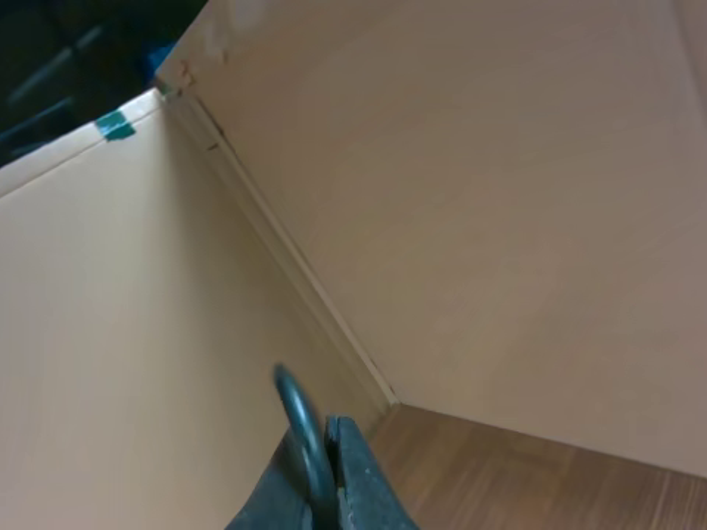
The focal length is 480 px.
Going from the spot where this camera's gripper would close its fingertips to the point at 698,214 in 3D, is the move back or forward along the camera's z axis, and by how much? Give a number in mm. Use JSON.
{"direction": "forward", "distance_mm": 323}

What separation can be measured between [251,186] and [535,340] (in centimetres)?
51.0

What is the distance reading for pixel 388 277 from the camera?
2.468 ft

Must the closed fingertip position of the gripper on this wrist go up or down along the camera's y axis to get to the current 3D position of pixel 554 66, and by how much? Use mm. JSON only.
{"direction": "up", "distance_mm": 201}

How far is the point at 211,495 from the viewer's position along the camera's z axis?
774 millimetres

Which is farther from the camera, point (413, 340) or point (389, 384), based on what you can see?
point (389, 384)

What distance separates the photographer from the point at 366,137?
0.59 m

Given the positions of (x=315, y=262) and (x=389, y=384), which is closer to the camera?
(x=315, y=262)

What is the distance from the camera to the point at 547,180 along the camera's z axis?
1.583 ft

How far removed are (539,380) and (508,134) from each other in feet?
1.24

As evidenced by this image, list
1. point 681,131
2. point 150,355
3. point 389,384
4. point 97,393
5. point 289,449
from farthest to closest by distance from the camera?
point 389,384, point 150,355, point 97,393, point 681,131, point 289,449

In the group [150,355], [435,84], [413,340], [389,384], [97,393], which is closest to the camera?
[435,84]

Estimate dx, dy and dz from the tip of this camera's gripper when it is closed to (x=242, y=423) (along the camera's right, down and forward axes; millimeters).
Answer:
(-187, 239, 722)

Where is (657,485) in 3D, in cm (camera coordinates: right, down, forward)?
(39.9, 28.9, 64.8)

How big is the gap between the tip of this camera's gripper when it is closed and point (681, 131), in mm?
414

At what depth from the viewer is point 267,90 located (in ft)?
2.12

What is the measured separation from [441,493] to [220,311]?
0.48 metres

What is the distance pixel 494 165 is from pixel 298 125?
0.920 feet

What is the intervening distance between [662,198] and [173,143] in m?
0.68

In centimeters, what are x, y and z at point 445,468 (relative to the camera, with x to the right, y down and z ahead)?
(16.0, 35.6, 84.4)

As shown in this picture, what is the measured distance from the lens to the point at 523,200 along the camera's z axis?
1.694 ft

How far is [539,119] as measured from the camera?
1.467 ft

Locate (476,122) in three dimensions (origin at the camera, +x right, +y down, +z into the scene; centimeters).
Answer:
(12.4, -14.4, 49.0)

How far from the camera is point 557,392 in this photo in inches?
27.00

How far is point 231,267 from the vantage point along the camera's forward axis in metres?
0.82

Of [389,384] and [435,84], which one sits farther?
[389,384]

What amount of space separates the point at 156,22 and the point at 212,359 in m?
2.25
